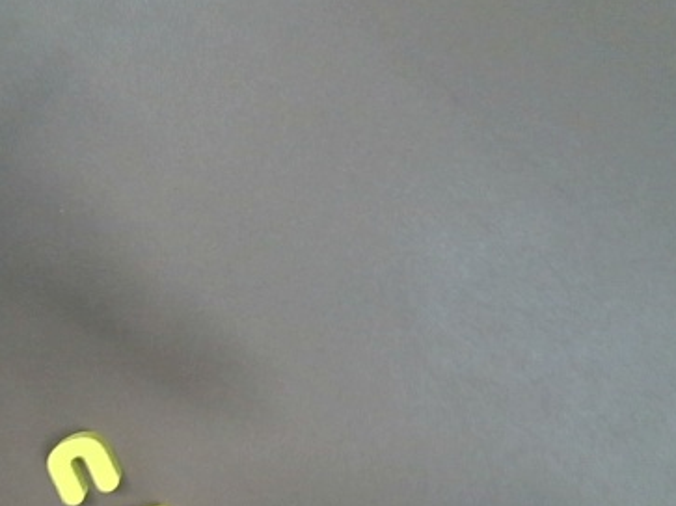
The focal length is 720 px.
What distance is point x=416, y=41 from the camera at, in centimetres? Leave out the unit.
27.1
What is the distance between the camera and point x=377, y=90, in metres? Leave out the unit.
0.270
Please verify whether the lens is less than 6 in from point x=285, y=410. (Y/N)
N
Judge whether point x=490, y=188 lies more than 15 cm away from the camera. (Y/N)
Y
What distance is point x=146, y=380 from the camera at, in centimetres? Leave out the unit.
26.5
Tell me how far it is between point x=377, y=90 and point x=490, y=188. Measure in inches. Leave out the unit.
2.2
